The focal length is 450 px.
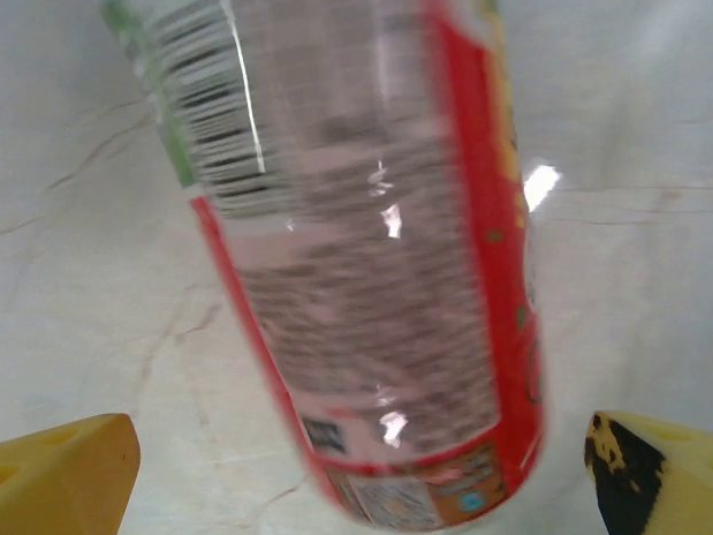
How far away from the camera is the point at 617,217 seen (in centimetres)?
12.5

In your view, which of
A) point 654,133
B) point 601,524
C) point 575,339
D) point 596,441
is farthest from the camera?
point 601,524

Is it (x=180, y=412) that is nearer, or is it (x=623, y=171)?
(x=623, y=171)

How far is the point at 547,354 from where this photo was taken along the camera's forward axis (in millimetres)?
141

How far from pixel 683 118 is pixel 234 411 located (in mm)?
156

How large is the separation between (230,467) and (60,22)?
5.66 inches

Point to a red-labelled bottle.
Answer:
(371,274)

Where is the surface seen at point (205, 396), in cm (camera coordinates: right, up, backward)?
(-5.0, -4.3, -14.9)

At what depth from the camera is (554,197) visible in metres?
0.123

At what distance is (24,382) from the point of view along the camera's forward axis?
0.148m

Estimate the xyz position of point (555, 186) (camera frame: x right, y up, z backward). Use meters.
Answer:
(0.054, 0.022, -0.122)

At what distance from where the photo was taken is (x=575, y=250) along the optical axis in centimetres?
12.9

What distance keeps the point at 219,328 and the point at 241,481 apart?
0.064 meters

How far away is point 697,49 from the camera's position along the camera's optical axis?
109mm

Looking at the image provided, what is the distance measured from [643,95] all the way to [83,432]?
0.474ft

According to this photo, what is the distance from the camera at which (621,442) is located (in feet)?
0.269

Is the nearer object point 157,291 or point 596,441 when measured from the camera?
point 596,441

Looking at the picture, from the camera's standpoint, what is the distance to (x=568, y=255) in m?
0.129
